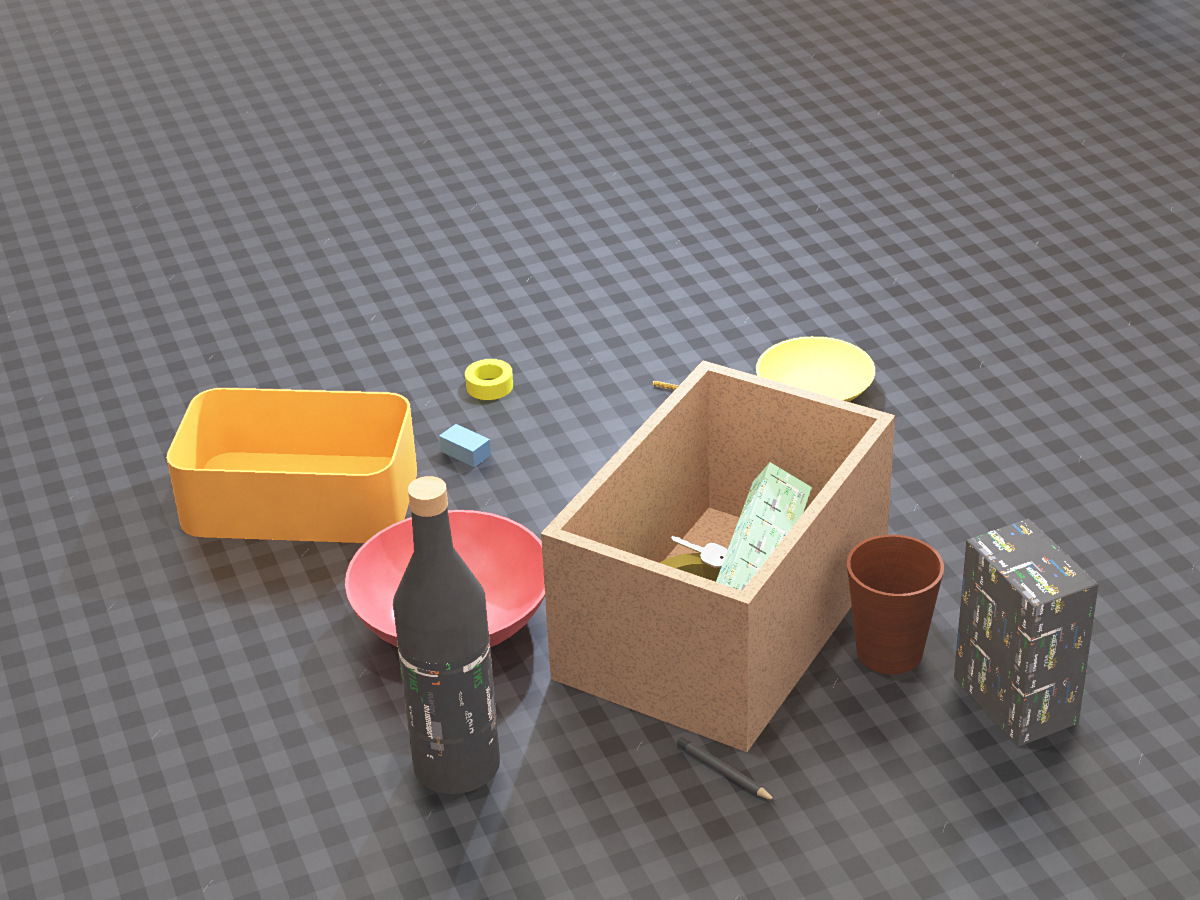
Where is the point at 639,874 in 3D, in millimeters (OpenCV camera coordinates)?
(32, 347, 1660)

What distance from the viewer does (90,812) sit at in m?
1.738

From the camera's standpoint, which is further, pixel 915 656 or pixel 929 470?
pixel 929 470

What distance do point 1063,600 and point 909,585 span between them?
203mm

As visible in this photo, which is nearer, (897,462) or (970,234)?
(897,462)

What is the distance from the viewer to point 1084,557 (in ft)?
6.446

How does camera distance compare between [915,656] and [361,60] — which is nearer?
[915,656]

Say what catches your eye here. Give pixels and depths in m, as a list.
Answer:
- pen (723, 768): 1.742 m
- block (465, 445): 2.114 m

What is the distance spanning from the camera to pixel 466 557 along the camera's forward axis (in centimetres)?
196.9

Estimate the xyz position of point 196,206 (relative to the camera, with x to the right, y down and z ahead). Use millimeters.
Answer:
(-514, -310, 2587)

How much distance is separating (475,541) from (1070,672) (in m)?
0.581

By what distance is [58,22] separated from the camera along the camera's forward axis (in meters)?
3.059

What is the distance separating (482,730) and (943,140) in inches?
49.89

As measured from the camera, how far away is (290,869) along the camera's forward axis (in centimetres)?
167.8

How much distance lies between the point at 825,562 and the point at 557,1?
148.8 cm

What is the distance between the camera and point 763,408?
1.935m

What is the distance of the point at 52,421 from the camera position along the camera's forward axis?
7.258 feet

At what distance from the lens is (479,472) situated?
211.0cm
